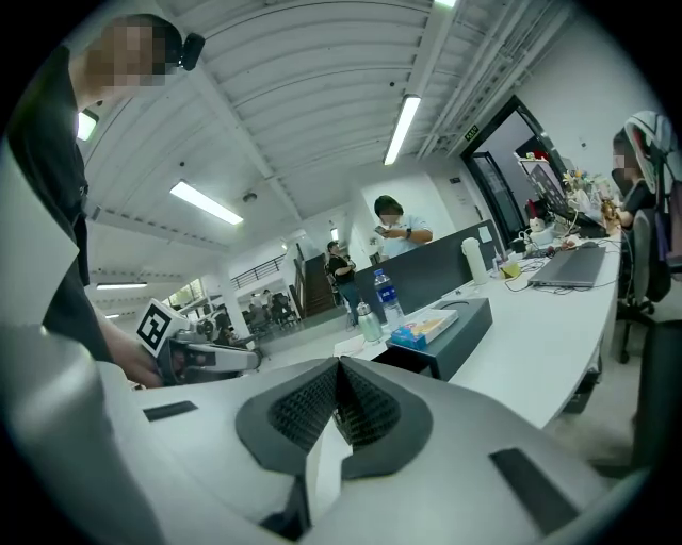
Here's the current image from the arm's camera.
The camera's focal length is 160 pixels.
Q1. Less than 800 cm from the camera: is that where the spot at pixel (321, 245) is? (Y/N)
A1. Y

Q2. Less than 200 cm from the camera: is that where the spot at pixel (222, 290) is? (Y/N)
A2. N

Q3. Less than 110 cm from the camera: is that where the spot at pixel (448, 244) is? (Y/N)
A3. Y

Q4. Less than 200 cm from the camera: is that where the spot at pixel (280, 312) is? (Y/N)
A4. N

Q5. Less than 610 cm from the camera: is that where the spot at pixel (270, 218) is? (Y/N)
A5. Y

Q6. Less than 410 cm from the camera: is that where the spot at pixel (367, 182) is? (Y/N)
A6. Y

